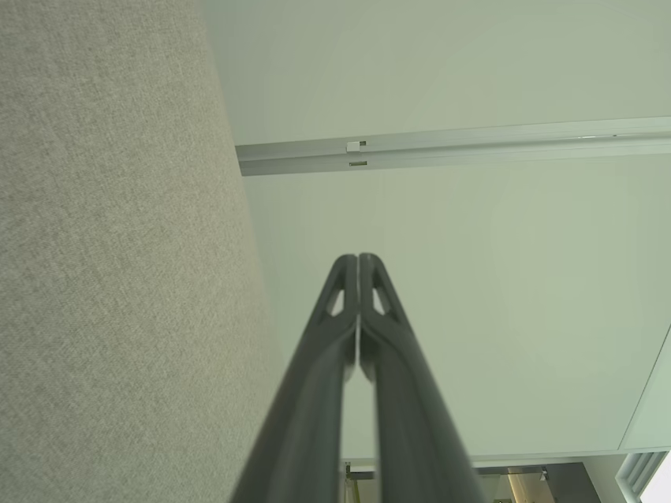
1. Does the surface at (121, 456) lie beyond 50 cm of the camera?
no
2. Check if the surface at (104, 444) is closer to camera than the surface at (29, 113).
no
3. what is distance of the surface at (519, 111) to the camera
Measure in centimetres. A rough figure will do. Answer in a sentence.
From the viewpoint of this photo, the surface at (519, 111) is 67 cm away.
